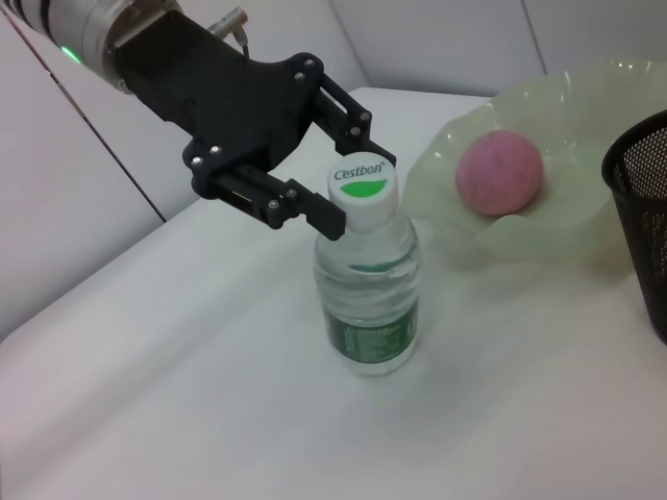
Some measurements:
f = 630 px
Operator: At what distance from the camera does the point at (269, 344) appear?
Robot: From where the picture was taken, the point at (269, 344) is about 20 inches away.
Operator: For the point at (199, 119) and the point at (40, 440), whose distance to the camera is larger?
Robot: Of the point at (199, 119) and the point at (40, 440), the one farther from the camera is the point at (40, 440).
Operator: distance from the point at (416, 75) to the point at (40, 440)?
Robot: The point at (40, 440) lies at a distance from the point at (416, 75) of about 23 inches.
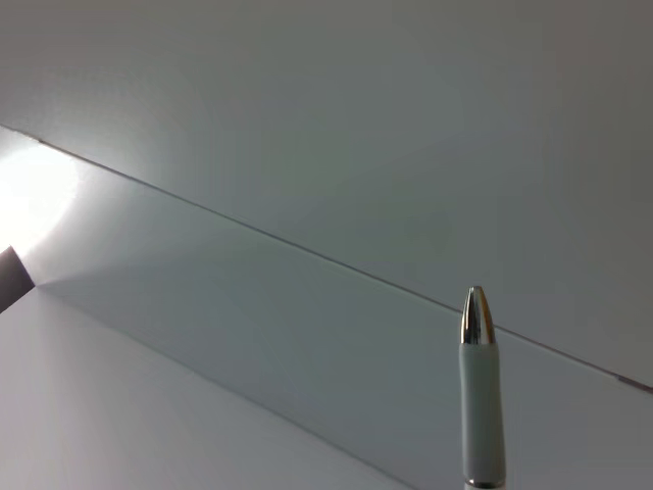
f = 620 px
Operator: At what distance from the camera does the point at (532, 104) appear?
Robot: From where the picture was taken, the point at (532, 104) is about 15 inches away.
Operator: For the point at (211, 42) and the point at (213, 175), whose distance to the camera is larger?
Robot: Of the point at (211, 42) and the point at (213, 175), the one farther from the camera is the point at (213, 175).
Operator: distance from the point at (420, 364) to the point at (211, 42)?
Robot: The point at (211, 42) lies at a distance from the point at (420, 364) of about 14 inches.
